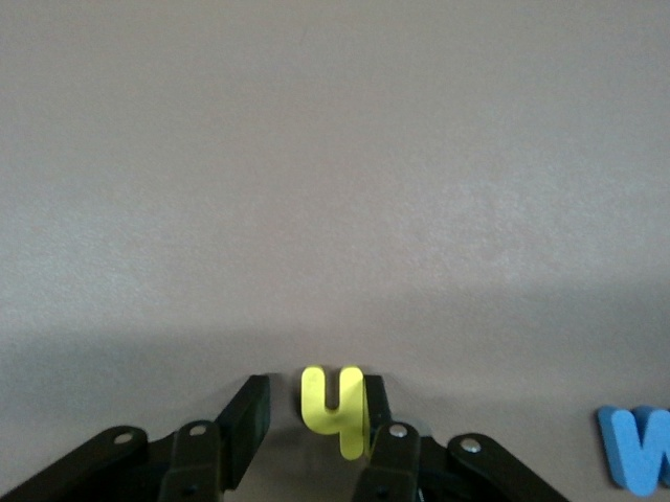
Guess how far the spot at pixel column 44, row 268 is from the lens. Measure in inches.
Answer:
about 6.2 inches
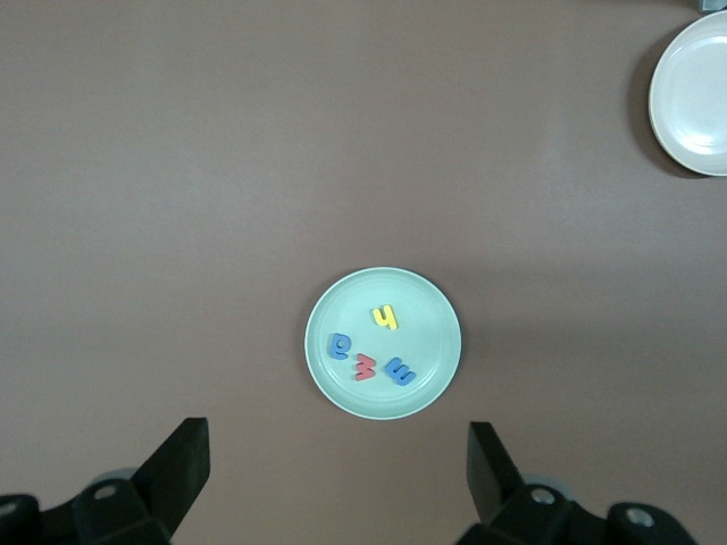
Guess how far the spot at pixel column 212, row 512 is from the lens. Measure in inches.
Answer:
about 23.9 inches
